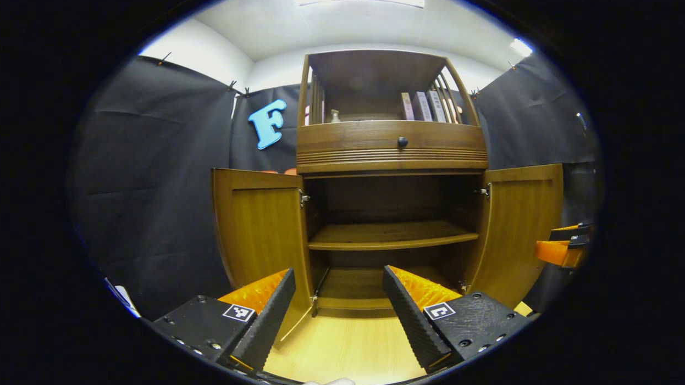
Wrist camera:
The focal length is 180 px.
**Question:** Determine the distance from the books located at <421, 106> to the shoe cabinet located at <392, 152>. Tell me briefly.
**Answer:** They're about 374 mm apart.

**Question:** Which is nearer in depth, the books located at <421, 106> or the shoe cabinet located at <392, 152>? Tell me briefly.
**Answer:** The shoe cabinet, it seems.

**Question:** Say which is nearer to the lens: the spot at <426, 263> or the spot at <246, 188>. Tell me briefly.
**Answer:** The spot at <246, 188> is in front.

